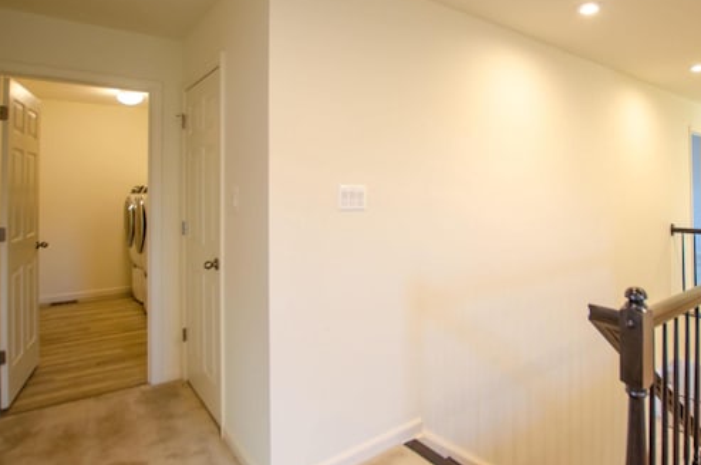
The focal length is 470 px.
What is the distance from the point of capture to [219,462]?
2.29m

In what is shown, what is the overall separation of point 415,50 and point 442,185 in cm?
74

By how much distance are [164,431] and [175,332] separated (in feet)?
2.85

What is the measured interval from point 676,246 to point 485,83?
3.42 m

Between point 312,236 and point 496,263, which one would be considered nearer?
point 312,236

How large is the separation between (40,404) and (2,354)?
39 centimetres

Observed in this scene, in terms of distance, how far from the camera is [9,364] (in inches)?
118

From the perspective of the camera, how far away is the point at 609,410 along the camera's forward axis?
12.5 feet

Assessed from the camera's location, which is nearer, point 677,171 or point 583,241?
point 583,241

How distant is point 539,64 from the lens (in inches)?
128

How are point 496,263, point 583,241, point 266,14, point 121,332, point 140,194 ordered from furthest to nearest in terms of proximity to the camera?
point 140,194, point 121,332, point 583,241, point 496,263, point 266,14

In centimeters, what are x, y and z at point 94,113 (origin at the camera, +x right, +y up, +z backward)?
(-321, 149, -625)

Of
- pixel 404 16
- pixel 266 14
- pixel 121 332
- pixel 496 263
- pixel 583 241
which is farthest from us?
pixel 121 332

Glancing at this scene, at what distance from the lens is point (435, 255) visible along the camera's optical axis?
2614 millimetres

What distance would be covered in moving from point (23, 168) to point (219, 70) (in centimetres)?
178

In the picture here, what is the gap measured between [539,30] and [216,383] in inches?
119

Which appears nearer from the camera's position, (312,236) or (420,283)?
(312,236)

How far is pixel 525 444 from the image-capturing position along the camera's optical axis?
3140 mm

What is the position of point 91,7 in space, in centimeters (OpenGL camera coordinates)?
(-145, 127, -284)

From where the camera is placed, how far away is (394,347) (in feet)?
7.93

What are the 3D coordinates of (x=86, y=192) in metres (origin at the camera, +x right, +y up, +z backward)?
(-3.35, 0.49, -6.27)

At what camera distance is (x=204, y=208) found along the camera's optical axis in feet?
9.54

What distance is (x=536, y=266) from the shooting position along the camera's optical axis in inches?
128
